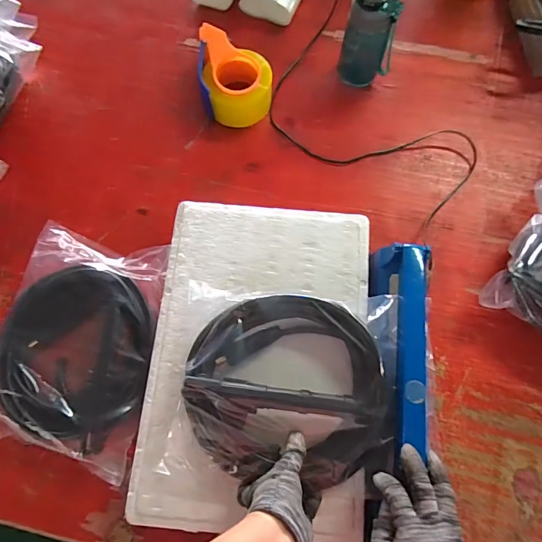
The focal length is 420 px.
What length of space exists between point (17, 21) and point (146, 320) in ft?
1.748

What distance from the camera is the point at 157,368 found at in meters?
0.537

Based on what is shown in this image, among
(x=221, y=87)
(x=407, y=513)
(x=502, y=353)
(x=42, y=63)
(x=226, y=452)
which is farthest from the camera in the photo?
(x=42, y=63)

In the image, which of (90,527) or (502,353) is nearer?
(90,527)

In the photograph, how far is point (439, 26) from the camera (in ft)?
2.601

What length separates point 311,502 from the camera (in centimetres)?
46.6

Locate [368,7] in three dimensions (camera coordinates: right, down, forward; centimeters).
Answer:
(14.5, -39.1, 62.4)

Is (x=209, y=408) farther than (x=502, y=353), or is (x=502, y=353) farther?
(x=502, y=353)

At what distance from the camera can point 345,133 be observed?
2.405ft

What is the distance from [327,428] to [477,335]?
0.277 metres

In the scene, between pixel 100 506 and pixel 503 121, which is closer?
pixel 100 506

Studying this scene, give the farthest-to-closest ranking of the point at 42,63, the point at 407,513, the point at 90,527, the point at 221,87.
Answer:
the point at 42,63, the point at 221,87, the point at 90,527, the point at 407,513

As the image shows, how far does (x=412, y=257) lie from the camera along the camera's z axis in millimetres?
550

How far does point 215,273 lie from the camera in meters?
0.573

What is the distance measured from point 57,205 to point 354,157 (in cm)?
50.6

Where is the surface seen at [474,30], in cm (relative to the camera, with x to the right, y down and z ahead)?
(37.8, -44.7, 78.5)

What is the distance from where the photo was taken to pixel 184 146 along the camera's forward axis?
0.691 m

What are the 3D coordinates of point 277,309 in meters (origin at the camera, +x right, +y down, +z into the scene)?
(0.008, 0.047, 0.508)

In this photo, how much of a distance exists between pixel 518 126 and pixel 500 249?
0.772 ft

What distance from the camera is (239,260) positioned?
22.99 inches

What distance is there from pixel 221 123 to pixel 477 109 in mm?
450

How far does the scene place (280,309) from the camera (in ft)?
1.668

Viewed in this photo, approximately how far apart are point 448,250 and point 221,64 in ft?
1.536
